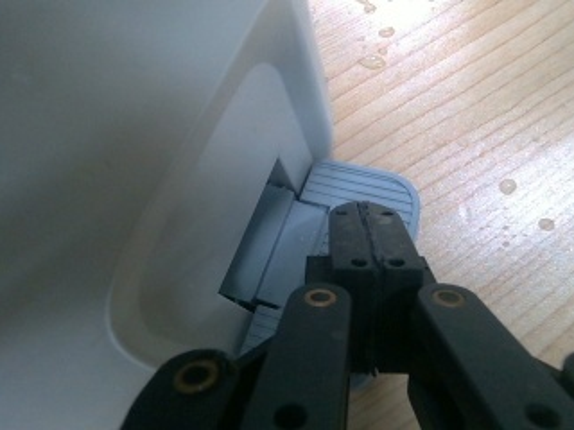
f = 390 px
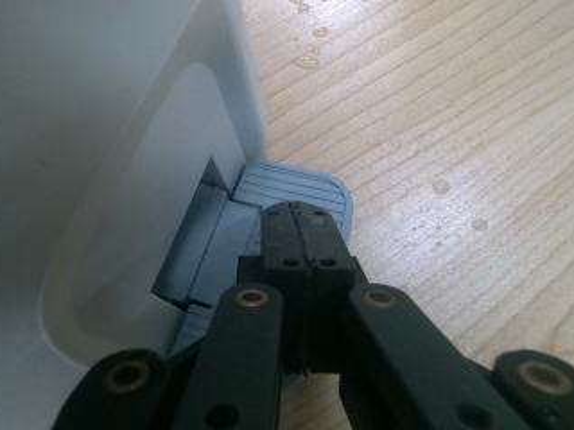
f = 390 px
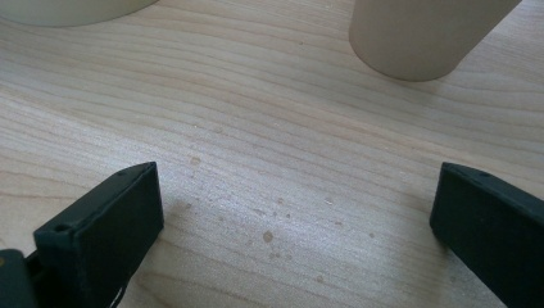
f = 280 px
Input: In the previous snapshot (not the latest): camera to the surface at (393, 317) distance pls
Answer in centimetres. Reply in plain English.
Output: Seen from the camera, the surface at (393, 317) lies at a depth of 6.6 cm.
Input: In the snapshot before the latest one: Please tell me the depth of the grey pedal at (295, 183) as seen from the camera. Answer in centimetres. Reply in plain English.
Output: The range from the camera to the grey pedal at (295, 183) is 12.5 cm.
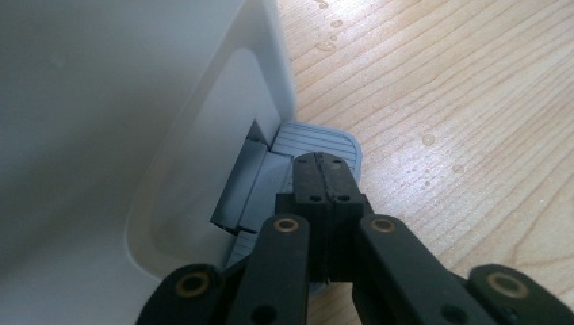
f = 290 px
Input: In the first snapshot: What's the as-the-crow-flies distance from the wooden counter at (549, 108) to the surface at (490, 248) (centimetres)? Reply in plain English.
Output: A straight line from the wooden counter at (549, 108) to the surface at (490, 248) would be 5.9 cm long.
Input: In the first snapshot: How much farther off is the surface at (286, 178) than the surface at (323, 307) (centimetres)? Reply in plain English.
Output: The depth gap between the surface at (323, 307) and the farther surface at (286, 178) is 5.3 cm.
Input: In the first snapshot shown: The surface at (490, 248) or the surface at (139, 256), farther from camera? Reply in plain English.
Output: Of the surface at (490, 248) and the surface at (139, 256), the more distant from the viewpoint is the surface at (490, 248).
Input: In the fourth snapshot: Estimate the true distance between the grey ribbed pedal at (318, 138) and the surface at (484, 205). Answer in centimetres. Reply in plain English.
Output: The estimated distance from the surface at (484, 205) to the grey ribbed pedal at (318, 138) is 6.9 cm.
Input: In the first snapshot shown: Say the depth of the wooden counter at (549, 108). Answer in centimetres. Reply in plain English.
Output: As far as I can tell, the wooden counter at (549, 108) is 13.0 cm from the camera.
